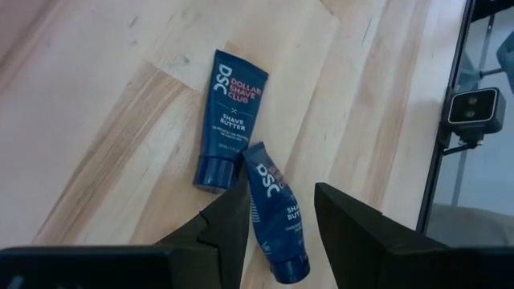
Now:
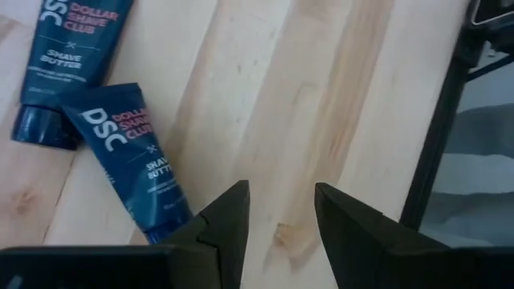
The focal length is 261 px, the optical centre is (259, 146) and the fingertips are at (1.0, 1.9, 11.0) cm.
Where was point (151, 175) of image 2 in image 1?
[290, 217]
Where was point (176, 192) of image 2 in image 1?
[301, 231]
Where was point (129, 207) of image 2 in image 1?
[265, 241]
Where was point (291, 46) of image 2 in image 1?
[354, 124]
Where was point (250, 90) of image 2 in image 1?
[330, 153]
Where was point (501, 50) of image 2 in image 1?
[466, 141]
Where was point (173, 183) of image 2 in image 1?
[301, 225]
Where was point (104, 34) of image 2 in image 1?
[254, 104]
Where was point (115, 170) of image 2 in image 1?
[263, 212]
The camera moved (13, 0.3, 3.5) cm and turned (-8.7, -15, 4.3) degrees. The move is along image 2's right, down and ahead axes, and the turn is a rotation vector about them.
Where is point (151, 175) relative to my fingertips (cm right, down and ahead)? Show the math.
In image 1: (290, 217)
Lens distortion: small
Corrected for the turn = (290, 217) rotated by (8.7, 15, -4.3) degrees = (365, 174)
Parallax in x = 365 - 151 = 214 px
Pixels from centre = 365 - 259 = 106 px
Depth = (focal length * move right - pixels from centre * move ahead) / parallax = (261 * 13 - 106 * 3.5) / 214 = (3393 - 371) / 214 = 3022 / 214 = 14.1 cm
Right of the camera = (x - centre x) * depth / focal length = (151 - 259) * 14.1 / 261 = -5.8 cm
Down from the camera = (y - centre y) * depth / focal length = (175 - 146) * 14.1 / 261 = 1.6 cm
From the fingertips = (right, down, depth) - fingertips = (-5.8, 1.6, 14.1) - (1.0, 1.9, 11.0) = (-6.8, -0.3, 3.1) cm
If I closed now, would that point be between the fingertips? no
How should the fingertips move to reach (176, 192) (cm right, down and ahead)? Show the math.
In image 1: (301, 231)
Lens distortion: small
Corrected for the turn = (301, 231) rotated by (8.7, 15, -4.3) degrees = (378, 188)
Parallax in x = 378 - 176 = 202 px
Pixels from centre = 378 - 259 = 119 px
Depth = (focal length * move right - pixels from centre * move ahead) / parallax = (261 * 13 - 119 * 3.5) / 202 = (3393 - 416.5) / 202 = 2976.5 / 202 = 14.7 cm
Right of the camera = (x - centre x) * depth / focal length = (176 - 259) * 14.7 / 261 = -4.7 cm
Down from the camera = (y - centre y) * depth / focal length = (192 - 146) * 14.7 / 261 = 2.6 cm
From the fingertips = (right, down, depth) - fingertips = (-4.7, 2.6, 14.7) - (1.0, 1.9, 11.0) = (-5.7, 0.7, 3.7) cm
If I closed now, would that point be between the fingertips? no
